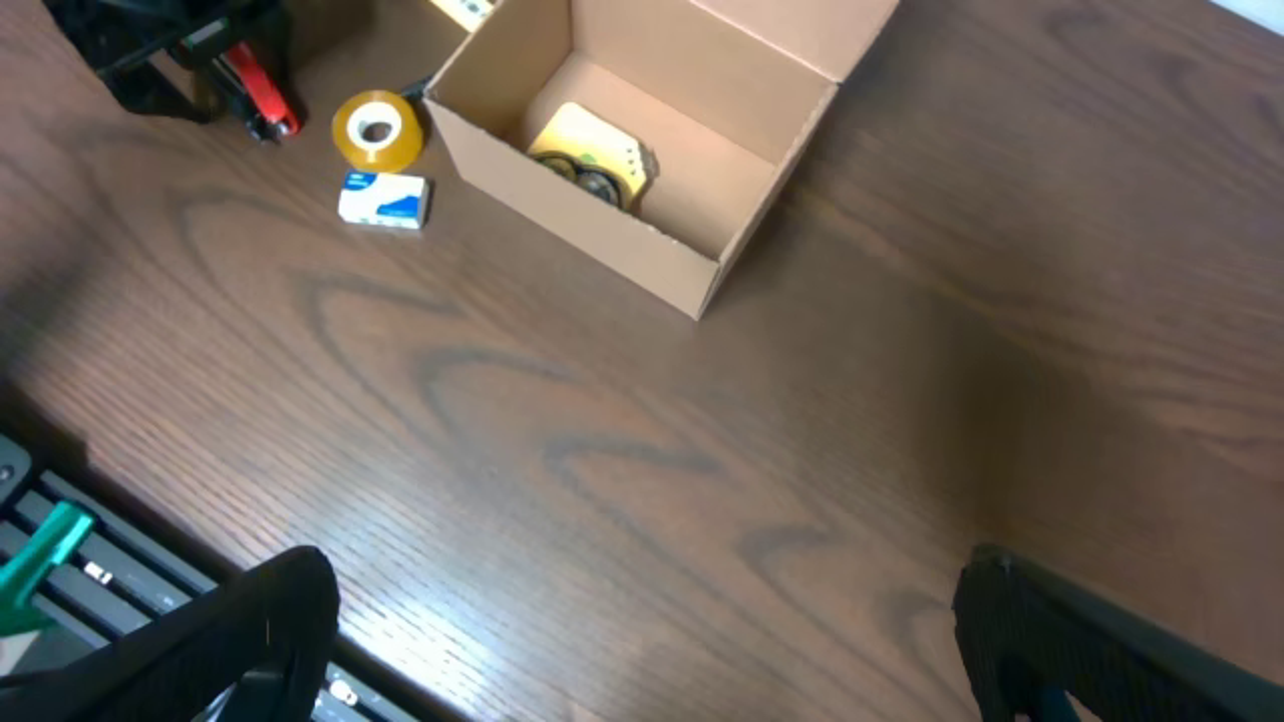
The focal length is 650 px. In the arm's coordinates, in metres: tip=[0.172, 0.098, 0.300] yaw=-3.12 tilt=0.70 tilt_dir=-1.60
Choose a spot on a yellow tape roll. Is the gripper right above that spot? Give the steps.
Yellow tape roll: pixel (376, 129)
Spot straight below the gripper: (614, 553)
Gap right in the picture ≈ -0.168 m
Gap up in the picture ≈ 0.279 m
Picture right, in the arm's axes = (cos(yaw), sin(yaw)) = (cos(-3.12), sin(-3.12)) = (-1.000, -0.022)
Picture up, in the arm's axes = (-sin(yaw), cos(yaw)) = (0.022, -1.000)
Move = gap right × picture right + gap up × picture up = -0.168 × (-1.000, -0.022) + 0.279 × (0.022, -1.000) = (0.174, -0.275) m
Goal = tip + move = (0.172, 0.098) + (0.174, -0.275) = (0.346, -0.177) m
Length of the move = √(0.174² + (-0.275)²) = 0.325 m
Lined up (within 0.02 m)? 0.325 ≥ 0.02, so no
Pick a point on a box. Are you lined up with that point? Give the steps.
Box: pixel (711, 73)
Spot straight below the gripper: (614, 553)
Gap right in the picture ≈ 0.058 m
Gap up in the picture ≈ 0.300 m
Picture right, in the arm's axes = (cos(yaw), sin(yaw)) = (cos(-3.12), sin(-3.12)) = (-1.000, -0.022)
Picture up, in the arm's axes = (-sin(yaw), cos(yaw)) = (0.022, -1.000)
Move = gap right × picture right + gap up × picture up = 0.058 × (-1.000, -0.022) + 0.300 × (0.022, -1.000) = (-0.051, -0.301) m
Goal = tip + move = (0.172, 0.098) + (-0.051, -0.301) = (0.121, -0.203) m
Length of the move = √((-0.051)² + (-0.301)²) = 0.305 m
Lined up (within 0.02 m)? 0.305 ≥ 0.02, so no
